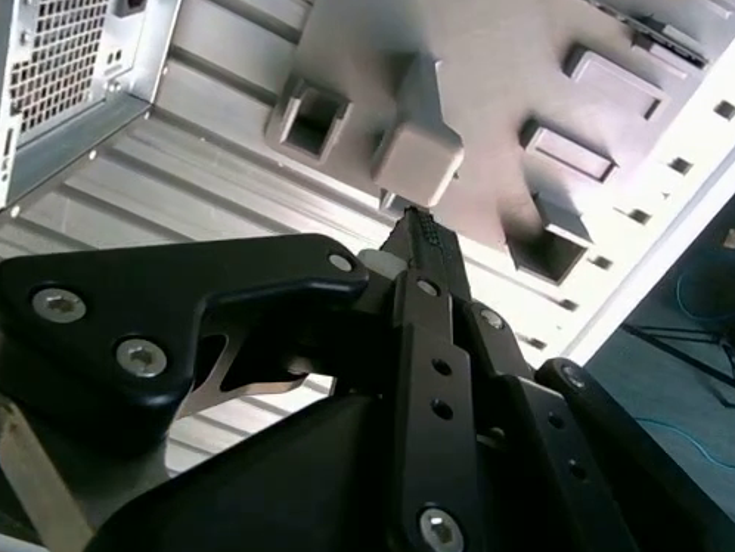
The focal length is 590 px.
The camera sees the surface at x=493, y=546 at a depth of 3 inches.
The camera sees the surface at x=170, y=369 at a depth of 3 inches.
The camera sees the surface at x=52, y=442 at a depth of 3 inches.
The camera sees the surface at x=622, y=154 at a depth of 14 inches.
